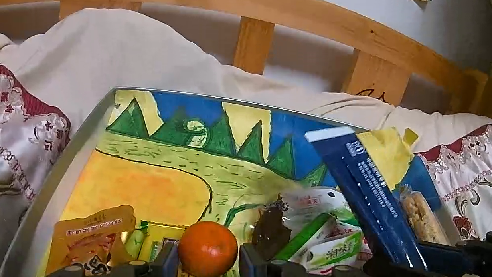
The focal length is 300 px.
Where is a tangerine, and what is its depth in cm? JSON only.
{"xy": [207, 249], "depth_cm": 14.6}
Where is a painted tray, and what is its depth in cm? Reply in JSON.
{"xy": [56, 177], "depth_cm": 20.3}
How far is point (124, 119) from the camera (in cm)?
29.8
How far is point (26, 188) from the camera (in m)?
0.186
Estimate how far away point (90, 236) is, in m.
0.189
